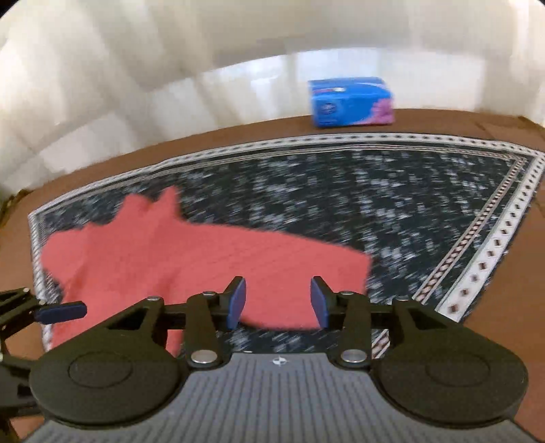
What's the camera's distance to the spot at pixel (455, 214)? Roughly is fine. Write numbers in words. Twenty-three centimetres.
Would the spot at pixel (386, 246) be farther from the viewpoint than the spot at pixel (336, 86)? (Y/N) N.
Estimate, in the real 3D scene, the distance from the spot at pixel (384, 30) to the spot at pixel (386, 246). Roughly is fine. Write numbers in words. Thirty-one centimetres.
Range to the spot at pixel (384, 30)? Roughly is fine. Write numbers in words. Twenty-seven centimetres.
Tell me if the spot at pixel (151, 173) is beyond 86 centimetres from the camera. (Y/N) N.
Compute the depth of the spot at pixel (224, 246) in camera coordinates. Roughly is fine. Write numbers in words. Twenty-six centimetres.
